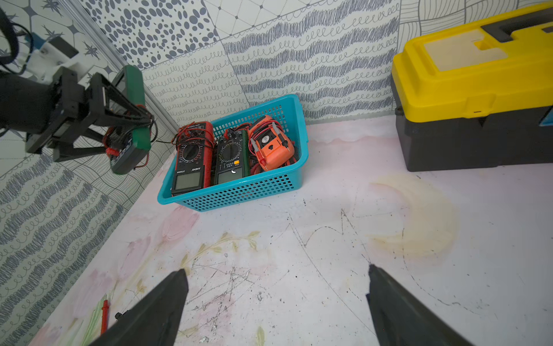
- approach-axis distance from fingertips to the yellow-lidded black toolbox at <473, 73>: 8 inches
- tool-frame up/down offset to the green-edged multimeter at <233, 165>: down by 4 inches
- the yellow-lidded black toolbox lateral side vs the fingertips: right
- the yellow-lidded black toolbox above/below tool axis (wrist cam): up by 3 inches
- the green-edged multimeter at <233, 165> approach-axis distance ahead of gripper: 14 inches
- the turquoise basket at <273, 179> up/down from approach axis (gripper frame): down by 4 inches
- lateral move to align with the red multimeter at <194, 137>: left by 8 inches
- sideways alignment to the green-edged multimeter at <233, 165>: left by 4 inches
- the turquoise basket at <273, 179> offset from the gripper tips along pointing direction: 11 inches
